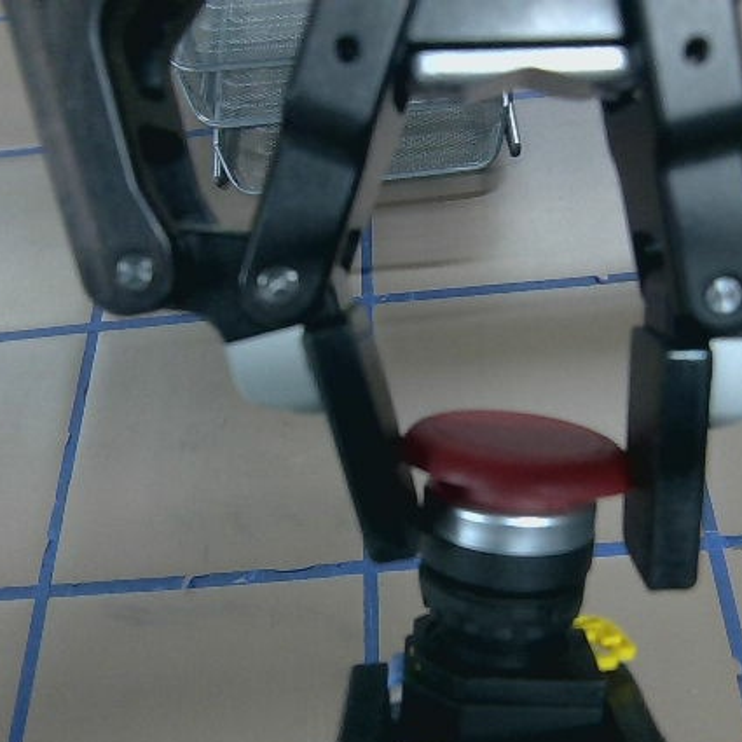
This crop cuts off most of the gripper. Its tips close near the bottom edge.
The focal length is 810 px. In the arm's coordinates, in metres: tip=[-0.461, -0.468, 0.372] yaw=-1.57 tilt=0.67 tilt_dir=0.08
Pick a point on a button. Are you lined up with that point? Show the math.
Button: pixel (515, 458)
Going straight down, the gripper lands at: (486, 712)
Error right in the image ≈ 0.007 m
Error up in the image ≈ 0.028 m
Image right, in the arm's axes = (cos(yaw), sin(yaw)) = (cos(-1.57), sin(-1.57)) = (0.001, -1.000)
Image up, in the arm's axes = (-sin(yaw), cos(yaw)) = (1.000, 0.001)
Move = error right × image right + error up × image up = 0.007 × (0.001, -1.000) + 0.028 × (1.000, 0.001) = (0.028, -0.007) m
Target = tip + move = (-0.461, -0.468) + (0.028, -0.007) = (-0.433, -0.475) m
Distance to move = √(0.028² + (-0.007)²) = 0.029 m
Lined up (within 0.02 m)? 0.029 ≥ 0.02, so no
